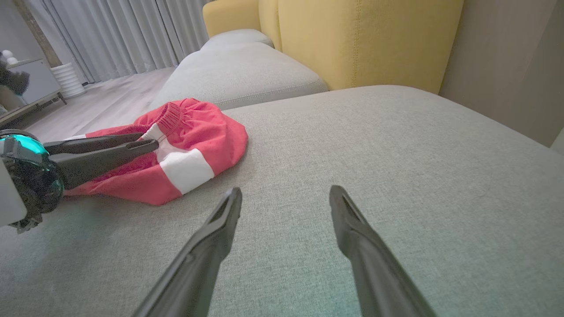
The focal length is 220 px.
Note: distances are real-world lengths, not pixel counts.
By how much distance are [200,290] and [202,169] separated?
159 millimetres

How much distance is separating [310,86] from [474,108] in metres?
0.451

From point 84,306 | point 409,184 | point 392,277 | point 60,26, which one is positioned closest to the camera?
point 392,277

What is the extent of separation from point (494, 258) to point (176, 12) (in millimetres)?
3970

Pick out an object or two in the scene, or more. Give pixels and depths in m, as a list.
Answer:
- garment (194, 132): 0.228 m

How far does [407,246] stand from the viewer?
0.160 meters

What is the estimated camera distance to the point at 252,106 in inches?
17.02

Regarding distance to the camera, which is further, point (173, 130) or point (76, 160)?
point (173, 130)

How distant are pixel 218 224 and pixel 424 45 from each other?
0.709m

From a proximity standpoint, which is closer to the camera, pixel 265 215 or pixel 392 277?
pixel 392 277

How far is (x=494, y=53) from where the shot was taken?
489 millimetres

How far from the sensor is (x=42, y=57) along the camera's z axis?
2.343 meters

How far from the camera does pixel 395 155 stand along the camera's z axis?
0.788ft

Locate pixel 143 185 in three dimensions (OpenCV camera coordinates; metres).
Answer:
(-0.128, 0.009, 0.199)

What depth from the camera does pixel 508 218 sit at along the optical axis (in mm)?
169

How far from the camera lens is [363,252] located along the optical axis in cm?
7.4

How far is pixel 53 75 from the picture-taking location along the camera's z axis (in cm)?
222.2

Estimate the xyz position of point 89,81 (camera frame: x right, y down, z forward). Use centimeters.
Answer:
(-292.8, -144.7, 318.2)
